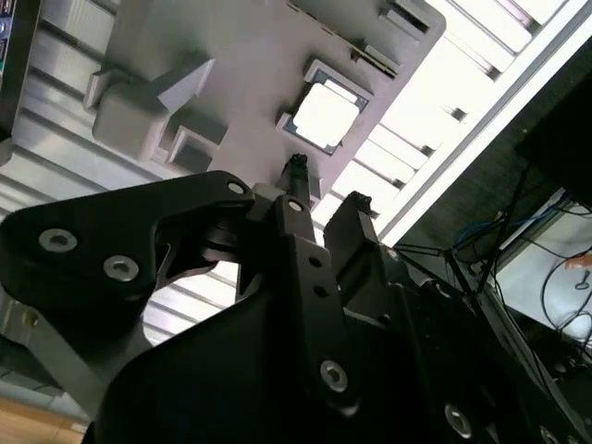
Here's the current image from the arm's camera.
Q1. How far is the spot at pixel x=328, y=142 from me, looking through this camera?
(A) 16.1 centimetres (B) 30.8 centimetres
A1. (B) 30.8 centimetres

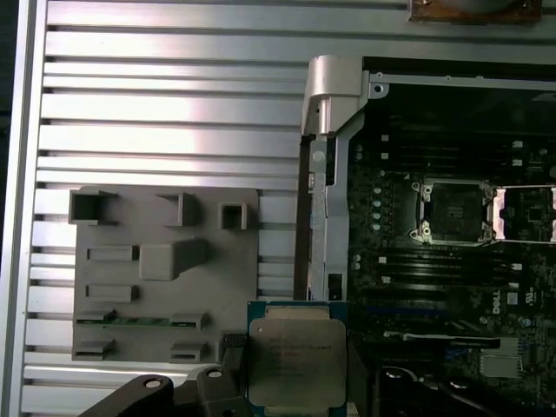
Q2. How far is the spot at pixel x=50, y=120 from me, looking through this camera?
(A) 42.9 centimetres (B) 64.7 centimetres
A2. (A) 42.9 centimetres

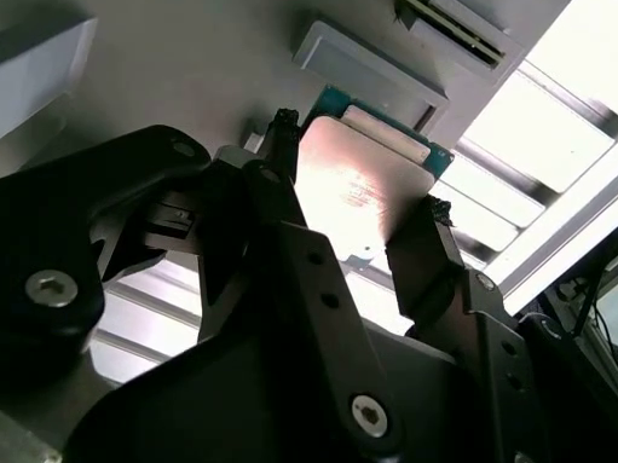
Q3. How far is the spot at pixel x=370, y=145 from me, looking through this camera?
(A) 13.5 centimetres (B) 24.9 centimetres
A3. (A) 13.5 centimetres

